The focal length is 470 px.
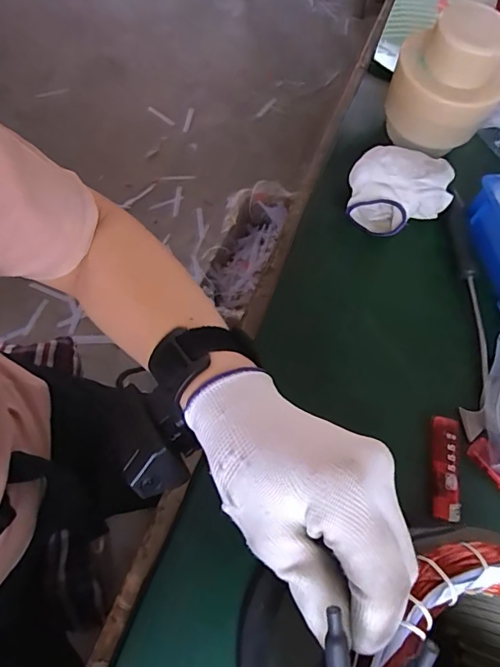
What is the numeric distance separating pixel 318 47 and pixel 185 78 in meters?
0.665

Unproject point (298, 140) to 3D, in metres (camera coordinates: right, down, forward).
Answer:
(0.175, -0.692, 1.681)

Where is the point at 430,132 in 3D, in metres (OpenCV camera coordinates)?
(0.191, -0.213, 0.496)

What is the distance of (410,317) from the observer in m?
0.460

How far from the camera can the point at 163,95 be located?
1717 mm

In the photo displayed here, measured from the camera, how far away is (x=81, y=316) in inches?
50.91

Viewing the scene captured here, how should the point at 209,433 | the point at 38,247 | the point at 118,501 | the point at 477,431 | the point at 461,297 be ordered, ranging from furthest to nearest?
the point at 118,501, the point at 461,297, the point at 477,431, the point at 38,247, the point at 209,433

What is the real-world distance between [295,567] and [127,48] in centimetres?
197.2

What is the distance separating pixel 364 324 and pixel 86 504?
384mm

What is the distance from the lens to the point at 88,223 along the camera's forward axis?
31.0 centimetres

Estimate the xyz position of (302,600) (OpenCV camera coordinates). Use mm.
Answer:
(21, 107, 188)

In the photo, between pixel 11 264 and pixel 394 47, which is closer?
pixel 11 264

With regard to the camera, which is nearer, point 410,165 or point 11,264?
point 11,264

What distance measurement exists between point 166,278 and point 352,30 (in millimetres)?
2106

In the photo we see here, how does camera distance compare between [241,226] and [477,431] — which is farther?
[241,226]

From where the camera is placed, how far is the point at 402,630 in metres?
0.185

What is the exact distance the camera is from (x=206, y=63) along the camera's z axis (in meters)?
1.724

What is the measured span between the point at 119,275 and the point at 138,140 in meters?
1.517

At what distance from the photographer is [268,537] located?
19.4 centimetres

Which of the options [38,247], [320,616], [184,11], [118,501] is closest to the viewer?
[320,616]

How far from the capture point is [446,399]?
0.430 meters

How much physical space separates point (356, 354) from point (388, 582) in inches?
12.30

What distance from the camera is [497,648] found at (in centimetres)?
27.0
